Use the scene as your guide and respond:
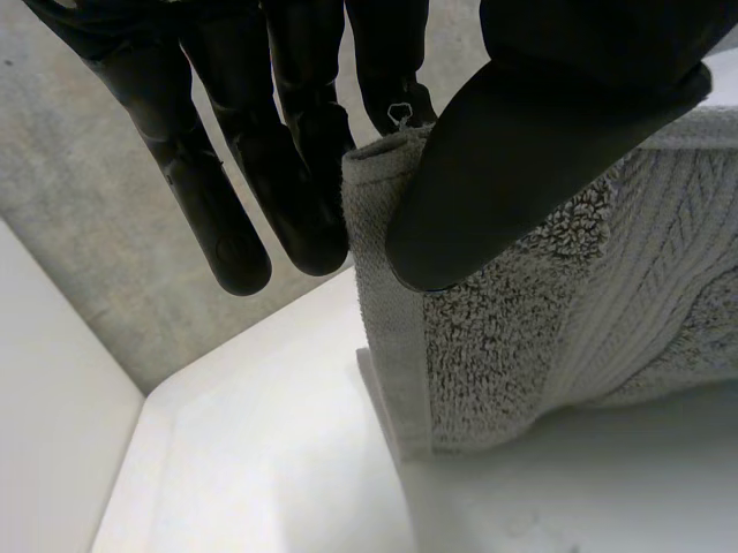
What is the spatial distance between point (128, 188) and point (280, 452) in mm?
468

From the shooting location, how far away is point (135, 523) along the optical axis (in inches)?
15.52

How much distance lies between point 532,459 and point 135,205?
0.621 metres

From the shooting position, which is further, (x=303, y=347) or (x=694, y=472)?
(x=303, y=347)

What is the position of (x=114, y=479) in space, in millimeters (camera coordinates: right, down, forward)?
(-278, 218, 489)

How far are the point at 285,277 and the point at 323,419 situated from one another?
1.240ft

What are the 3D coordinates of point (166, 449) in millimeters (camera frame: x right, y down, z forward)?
(-221, 185, 489)

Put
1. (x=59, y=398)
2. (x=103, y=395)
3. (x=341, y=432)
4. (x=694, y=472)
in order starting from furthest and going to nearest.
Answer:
(x=103, y=395)
(x=59, y=398)
(x=341, y=432)
(x=694, y=472)

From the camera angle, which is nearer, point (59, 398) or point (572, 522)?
point (572, 522)

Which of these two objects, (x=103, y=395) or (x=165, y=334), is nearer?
(x=103, y=395)

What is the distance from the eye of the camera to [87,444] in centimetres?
48.6

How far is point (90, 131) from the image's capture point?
618mm

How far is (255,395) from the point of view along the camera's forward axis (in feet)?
1.656

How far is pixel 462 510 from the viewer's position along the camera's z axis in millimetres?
254

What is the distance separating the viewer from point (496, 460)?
27.4 cm

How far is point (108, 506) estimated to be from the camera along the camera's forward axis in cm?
44.7

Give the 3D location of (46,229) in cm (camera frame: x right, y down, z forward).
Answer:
(-45.0, -7.0, 62.4)

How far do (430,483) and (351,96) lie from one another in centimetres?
60.8

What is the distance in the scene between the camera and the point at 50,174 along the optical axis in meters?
0.613

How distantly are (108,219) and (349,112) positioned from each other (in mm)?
394

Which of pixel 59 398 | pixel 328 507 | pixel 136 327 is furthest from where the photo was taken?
pixel 136 327

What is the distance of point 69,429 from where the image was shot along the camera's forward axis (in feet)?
1.559
